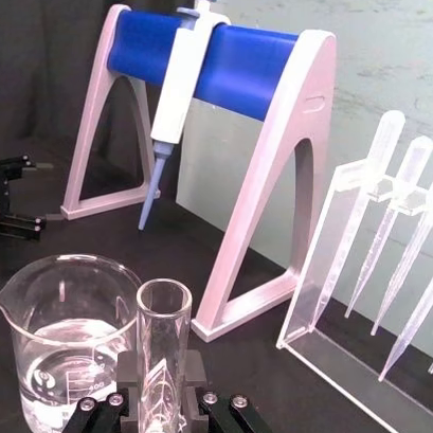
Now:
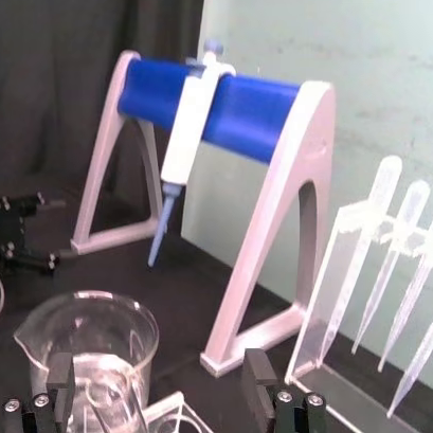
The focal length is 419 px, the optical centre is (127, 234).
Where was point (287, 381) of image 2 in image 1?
[279, 347]
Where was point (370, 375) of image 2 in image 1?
[362, 339]
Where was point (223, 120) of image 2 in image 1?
[217, 74]
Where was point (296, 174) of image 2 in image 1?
[292, 130]
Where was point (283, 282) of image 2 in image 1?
[277, 247]
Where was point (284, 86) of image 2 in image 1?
[281, 36]
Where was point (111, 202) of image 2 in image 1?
[104, 168]
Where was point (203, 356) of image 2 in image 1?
[194, 321]
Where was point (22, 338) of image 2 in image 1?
[2, 302]
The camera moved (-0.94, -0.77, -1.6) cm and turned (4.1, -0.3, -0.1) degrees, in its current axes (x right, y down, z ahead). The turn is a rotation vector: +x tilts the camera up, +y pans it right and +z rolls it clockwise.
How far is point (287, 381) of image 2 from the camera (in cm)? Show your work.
Same point in image 1: (279, 347)
Lens distortion: small
With the camera's turn undone = (279, 347) rotated by (-4.1, 0.3, 0.1) degrees = (285, 380)
Parallax in x = 285 - 287 = -2 px, too small to triangulate
Depth ≈ 41.3 cm
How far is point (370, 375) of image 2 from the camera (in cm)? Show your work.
Same point in image 1: (362, 339)
Lens distortion: small
With the camera's turn undone = (362, 339) rotated by (-4.1, 0.3, 0.1) degrees = (370, 372)
Parallax in y = 372 - 375 = -3 px, too small to triangulate
Depth ≈ 42.9 cm
